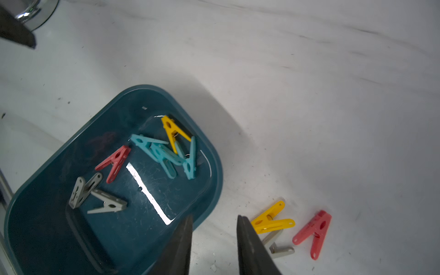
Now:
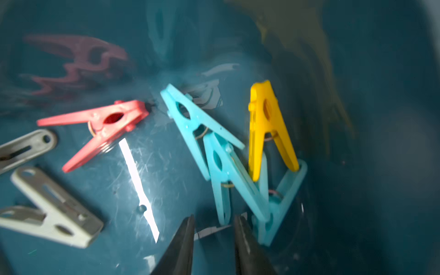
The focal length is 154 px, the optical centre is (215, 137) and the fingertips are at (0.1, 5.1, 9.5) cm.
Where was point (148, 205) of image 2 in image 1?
[142, 185]
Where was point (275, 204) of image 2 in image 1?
[187, 158]
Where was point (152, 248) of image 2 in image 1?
[150, 205]
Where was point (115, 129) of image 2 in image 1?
[119, 158]
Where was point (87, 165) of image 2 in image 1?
[115, 180]
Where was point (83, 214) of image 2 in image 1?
[118, 200]
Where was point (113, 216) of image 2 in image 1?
[130, 197]
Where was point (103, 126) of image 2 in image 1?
[115, 159]
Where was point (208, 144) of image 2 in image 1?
[152, 147]
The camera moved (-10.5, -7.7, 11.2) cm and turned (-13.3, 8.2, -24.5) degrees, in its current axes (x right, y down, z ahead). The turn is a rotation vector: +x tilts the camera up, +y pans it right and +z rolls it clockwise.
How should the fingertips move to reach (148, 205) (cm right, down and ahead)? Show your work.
In image 1: (142, 185)
Lens distortion: small
Without the rotation = (142, 185) rotated by (13.3, -8.2, 24.5) degrees = (108, 110)
Disparity in y = 110 - 205 = -95 px
Pixels from centre = 110 - 137 = -27 px
Depth = (focal length * move down - pixels from centre * move ahead) / disparity = (154 * (-7.7) - (-27) * 11.2) / (-95) = (-1185.8 - (-302.4)) / (-95) = -883.4 / (-95) = 9.3 cm
Right of the camera: about -4.1 cm
Down from the camera: about 3.8 cm
Offset = (right, down, depth) - fingertips = (-4.1, 3.8, 9.3) - (0.1, 5.1, 9.5) = (-4.2, -1.3, -0.2) cm
Between the fingers? maybe
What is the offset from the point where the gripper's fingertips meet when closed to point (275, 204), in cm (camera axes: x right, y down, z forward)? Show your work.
In image 1: (187, 158)
Lens distortion: small
Without the rotation = (187, 158) rotated by (13.3, -8.2, 24.5) degrees = (165, 104)
Disparity in x = 165 - 275 = -110 px
Pixels from centre = 165 - 215 = -50 px
Depth = (focal length * move right - pixels from centre * move ahead) / disparity = (154 * (-10.5) - (-50) * 11.2) / (-110) = (-1617 - (-560)) / (-110) = -1057 / (-110) = 9.6 cm
Right of the camera: about 3.7 cm
Down from the camera: about 3.9 cm
Offset = (right, down, depth) - fingertips = (3.7, 3.9, 9.6) - (0.1, 5.1, 9.5) = (3.6, -1.2, 0.1) cm
Between the fingers? maybe
